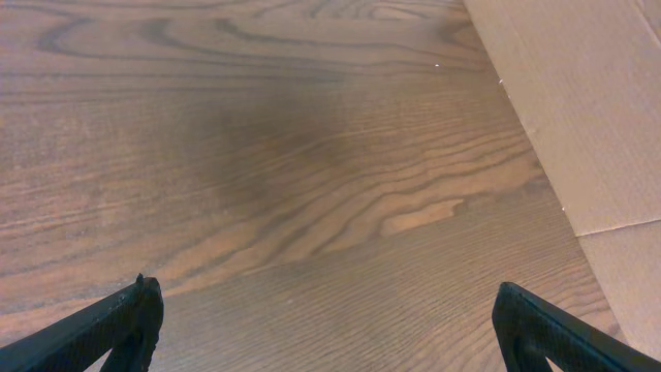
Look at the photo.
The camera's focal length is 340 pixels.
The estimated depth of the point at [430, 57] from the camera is 47.7cm.
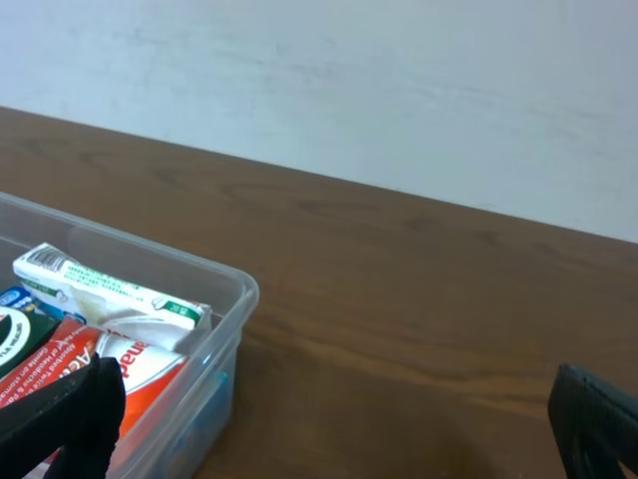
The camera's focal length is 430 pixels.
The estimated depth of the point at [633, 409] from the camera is 7.0cm.
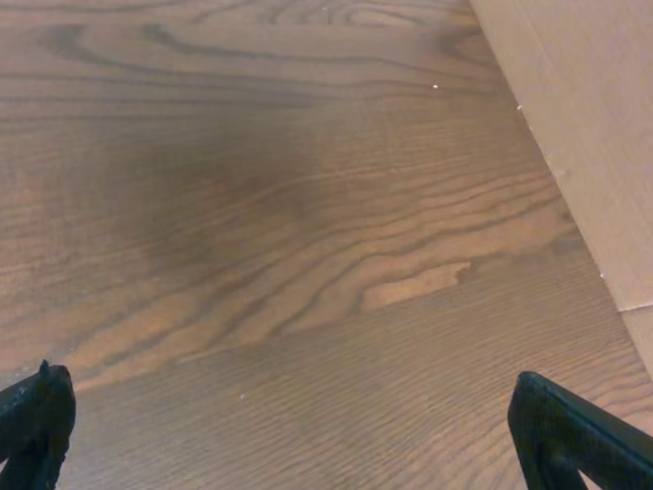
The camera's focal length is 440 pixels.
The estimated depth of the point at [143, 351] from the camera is 28.8cm.
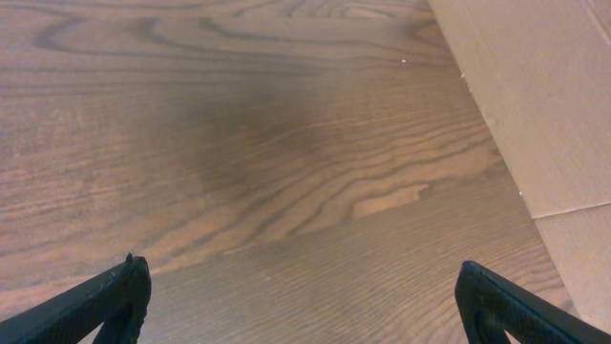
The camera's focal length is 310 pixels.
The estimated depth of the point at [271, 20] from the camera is 42.2cm.
